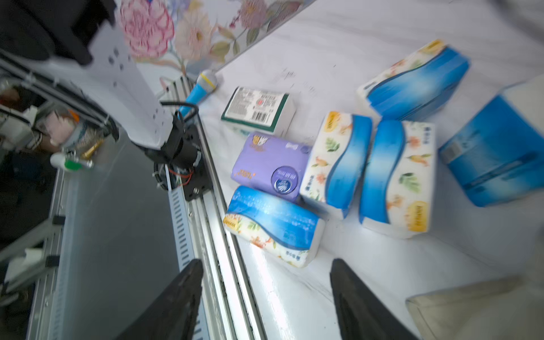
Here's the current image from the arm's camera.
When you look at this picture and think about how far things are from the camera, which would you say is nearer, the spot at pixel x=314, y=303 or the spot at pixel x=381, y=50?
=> I'd say the spot at pixel x=314, y=303.
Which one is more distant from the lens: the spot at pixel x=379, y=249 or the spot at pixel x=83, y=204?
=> The spot at pixel x=83, y=204 sits farther back.
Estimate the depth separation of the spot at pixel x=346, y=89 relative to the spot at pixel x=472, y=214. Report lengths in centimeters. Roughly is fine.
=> 14 cm.
